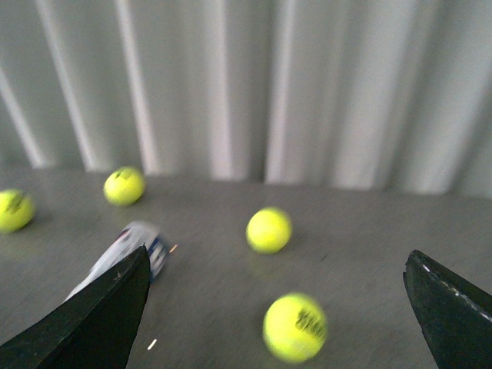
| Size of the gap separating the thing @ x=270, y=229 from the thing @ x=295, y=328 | 13.3 centimeters |
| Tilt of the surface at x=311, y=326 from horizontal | 45 degrees |
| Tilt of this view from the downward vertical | 60 degrees |
